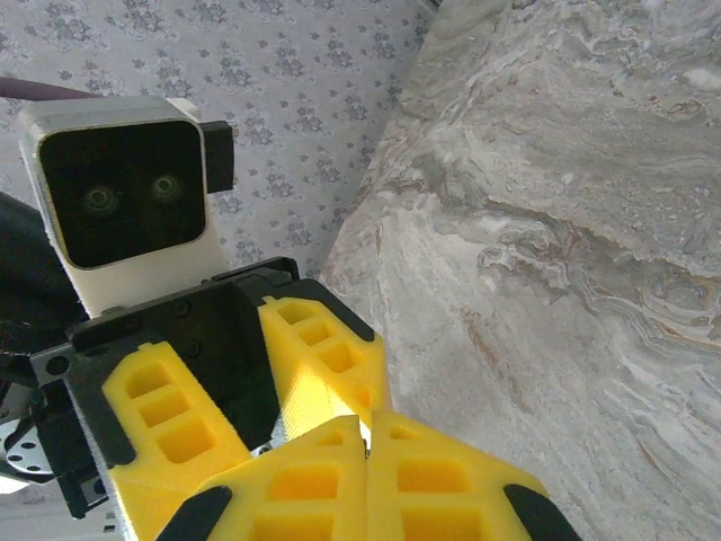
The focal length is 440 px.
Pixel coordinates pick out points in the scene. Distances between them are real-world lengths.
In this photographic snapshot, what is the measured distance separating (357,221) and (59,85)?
417 mm

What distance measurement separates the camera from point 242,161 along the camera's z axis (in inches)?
26.30

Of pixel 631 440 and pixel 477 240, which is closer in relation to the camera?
pixel 631 440

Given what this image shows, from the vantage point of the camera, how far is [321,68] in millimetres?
696

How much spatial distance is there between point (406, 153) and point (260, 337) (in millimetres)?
514

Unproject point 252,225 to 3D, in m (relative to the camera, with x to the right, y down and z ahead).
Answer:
(-0.173, -0.071, 0.696)

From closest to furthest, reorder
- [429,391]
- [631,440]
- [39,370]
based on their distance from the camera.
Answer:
[39,370]
[631,440]
[429,391]

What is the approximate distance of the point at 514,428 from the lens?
346 millimetres

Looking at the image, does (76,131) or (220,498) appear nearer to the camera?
(220,498)

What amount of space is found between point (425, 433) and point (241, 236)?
65.0 centimetres

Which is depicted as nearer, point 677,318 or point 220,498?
point 220,498

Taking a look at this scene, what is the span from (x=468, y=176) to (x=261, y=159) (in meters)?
0.34

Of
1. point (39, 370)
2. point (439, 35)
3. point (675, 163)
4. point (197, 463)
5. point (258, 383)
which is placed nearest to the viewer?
point (197, 463)

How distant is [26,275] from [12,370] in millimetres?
56

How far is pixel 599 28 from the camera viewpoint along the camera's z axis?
418mm

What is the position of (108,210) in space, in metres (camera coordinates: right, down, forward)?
(-0.075, -0.018, 0.130)

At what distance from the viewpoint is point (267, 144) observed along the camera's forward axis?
0.68 meters

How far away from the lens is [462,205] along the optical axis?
1.599ft

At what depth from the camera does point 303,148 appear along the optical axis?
71.0 cm

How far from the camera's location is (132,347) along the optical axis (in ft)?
0.41

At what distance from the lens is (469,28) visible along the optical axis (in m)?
0.60

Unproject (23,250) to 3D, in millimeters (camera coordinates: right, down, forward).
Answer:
(-138, -8, 177)

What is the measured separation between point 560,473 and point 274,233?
21.13 inches
